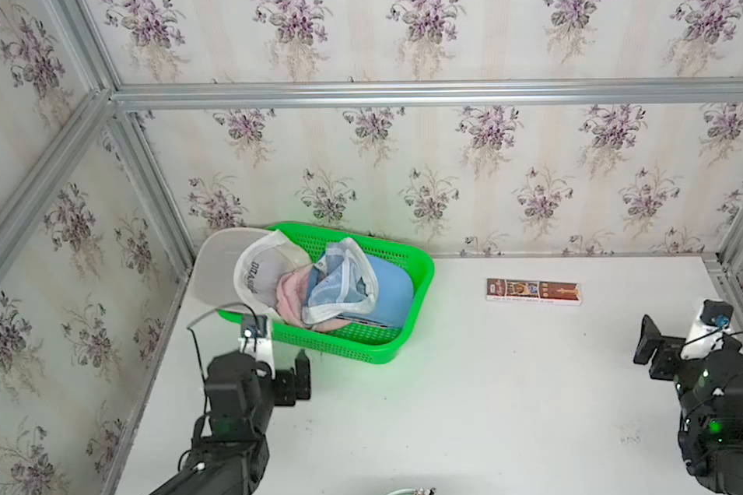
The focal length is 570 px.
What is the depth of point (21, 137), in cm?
76.9
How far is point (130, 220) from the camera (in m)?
1.054
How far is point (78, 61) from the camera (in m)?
0.884
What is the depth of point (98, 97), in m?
0.914
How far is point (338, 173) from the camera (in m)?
1.119
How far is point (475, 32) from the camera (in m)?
0.924
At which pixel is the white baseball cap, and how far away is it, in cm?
(236, 270), 105.8 cm
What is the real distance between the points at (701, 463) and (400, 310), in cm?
58.0
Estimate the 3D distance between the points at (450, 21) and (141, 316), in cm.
78.1
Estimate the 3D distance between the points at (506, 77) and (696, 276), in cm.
59.9
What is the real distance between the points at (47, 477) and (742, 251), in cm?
134.7
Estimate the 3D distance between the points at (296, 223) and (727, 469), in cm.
90.2
